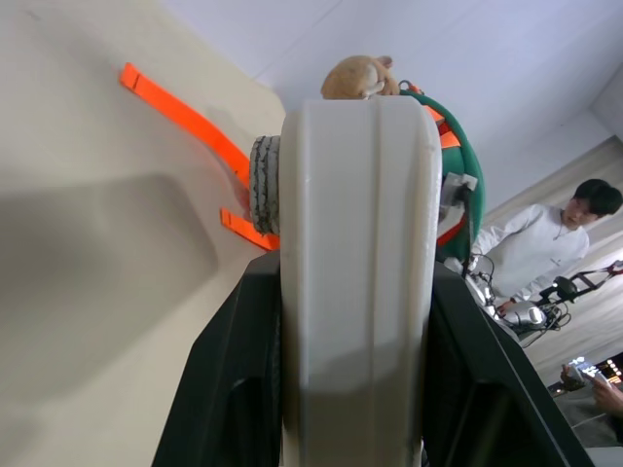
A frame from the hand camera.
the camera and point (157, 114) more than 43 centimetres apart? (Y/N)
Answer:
N
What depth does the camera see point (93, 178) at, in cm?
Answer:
20.4 centimetres
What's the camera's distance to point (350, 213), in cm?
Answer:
6.6 centimetres
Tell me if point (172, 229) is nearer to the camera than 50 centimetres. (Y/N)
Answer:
Y
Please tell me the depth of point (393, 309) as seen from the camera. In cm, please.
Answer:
6.6 centimetres
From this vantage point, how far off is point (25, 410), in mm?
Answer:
128 millimetres
